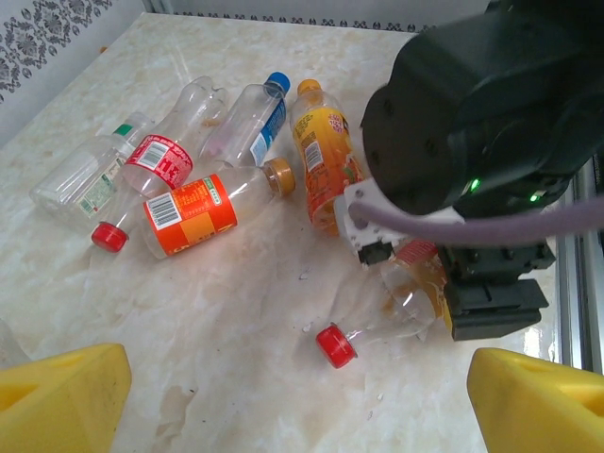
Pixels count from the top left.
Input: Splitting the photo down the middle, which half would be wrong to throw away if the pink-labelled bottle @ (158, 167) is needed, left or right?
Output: Left
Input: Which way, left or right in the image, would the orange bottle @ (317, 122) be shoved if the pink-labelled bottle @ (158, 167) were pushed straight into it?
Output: Right
